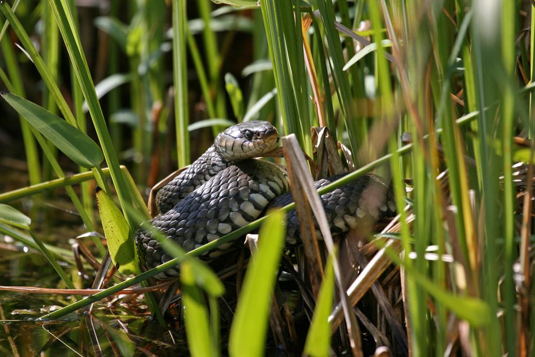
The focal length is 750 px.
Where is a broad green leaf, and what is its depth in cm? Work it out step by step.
Position in the image: (117, 234)
Edge pixels: (99, 188), (131, 273)
Apparent span = sqrt((131 - 99)**2 + (273 - 188)**2) = 91 px
Real span ~ 4.4 cm
Distance from the camera = focal length * real span / apparent span = 750 * 4.4 / 91 = 36.3 cm
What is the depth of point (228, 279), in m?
0.409
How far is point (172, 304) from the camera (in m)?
0.412
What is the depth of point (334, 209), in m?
0.368
